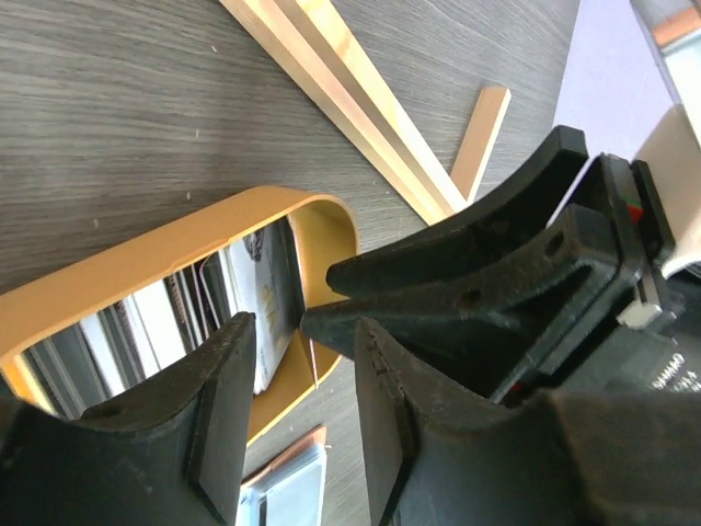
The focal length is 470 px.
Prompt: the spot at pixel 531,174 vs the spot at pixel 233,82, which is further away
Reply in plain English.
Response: Of the spot at pixel 531,174 and the spot at pixel 233,82, the one with the larger depth is the spot at pixel 233,82.

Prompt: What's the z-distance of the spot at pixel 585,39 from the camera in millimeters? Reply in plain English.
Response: The camera depth at the spot at pixel 585,39 is 641mm.

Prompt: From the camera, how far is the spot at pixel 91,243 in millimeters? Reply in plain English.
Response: Relative to the camera, the spot at pixel 91,243 sits at a depth of 172mm.

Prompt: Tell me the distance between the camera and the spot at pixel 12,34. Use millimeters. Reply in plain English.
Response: The spot at pixel 12,34 is at a depth of 135mm.

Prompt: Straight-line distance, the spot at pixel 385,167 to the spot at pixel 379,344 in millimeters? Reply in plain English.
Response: A straight line from the spot at pixel 385,167 to the spot at pixel 379,344 would be 212mm long.

